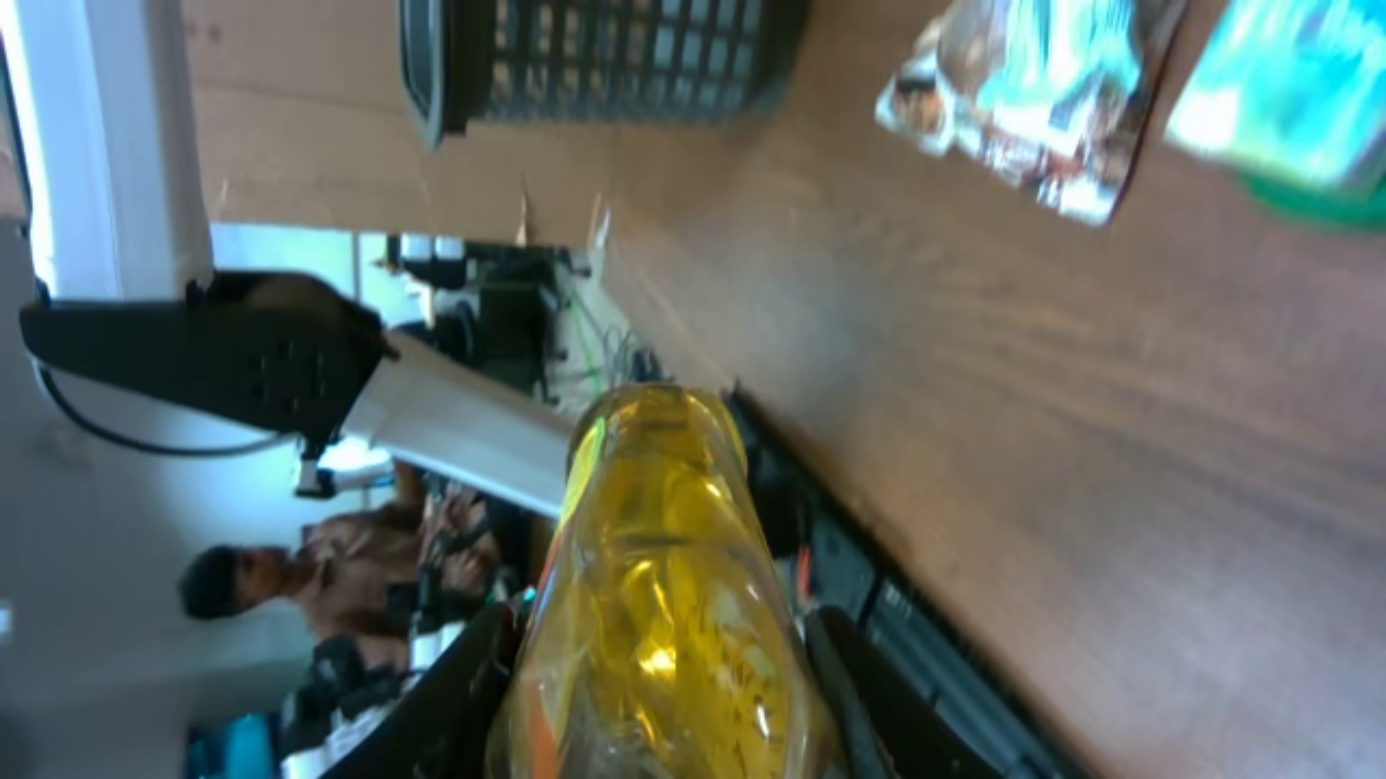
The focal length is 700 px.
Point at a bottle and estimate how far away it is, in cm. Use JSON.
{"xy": [661, 689], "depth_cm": 8.5}
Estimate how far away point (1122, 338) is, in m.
0.337
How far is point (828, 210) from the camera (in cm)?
53.4
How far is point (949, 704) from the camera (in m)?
0.425
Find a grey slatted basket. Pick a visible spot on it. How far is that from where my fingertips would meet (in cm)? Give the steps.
Where the fingertips would meet: pixel (685, 644), depth ≈ 9.5 cm
Grey slatted basket: pixel (512, 61), depth ≈ 49.6 cm
Ahead = object depth − fingertip depth = 49.6 − 9.5 = 40.1 cm
Right of the fingertips ≈ -12.4 cm
Down from the fingertips ≈ -26.5 cm
Straight-line distance = √(ahead² + right² + down²) = √(40.1² + (-12.4)² + (-26.5)²) = 49.6 cm
